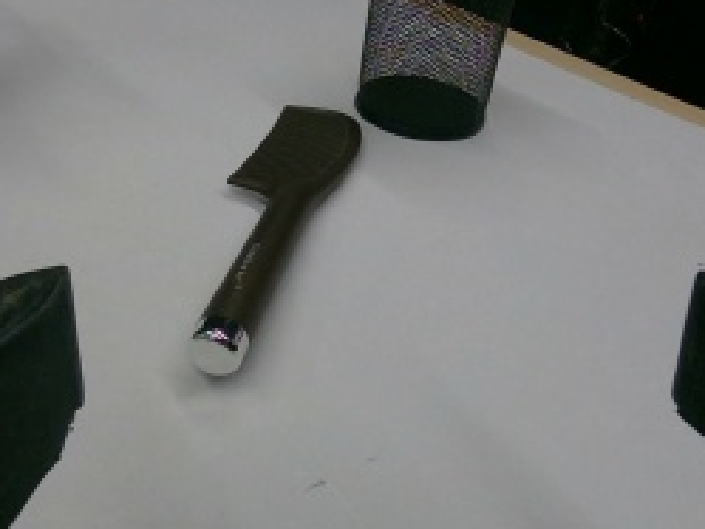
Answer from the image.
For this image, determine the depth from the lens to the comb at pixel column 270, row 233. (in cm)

It's roughly 24.7 cm from the lens.

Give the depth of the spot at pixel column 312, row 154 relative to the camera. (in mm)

Depth: 322 mm.

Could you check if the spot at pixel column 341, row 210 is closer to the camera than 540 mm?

yep

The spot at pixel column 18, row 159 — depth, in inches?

I'd say 11.7 in.

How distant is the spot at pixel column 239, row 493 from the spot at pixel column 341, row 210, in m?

The distance is about 0.154 m.

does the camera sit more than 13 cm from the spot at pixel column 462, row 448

yep

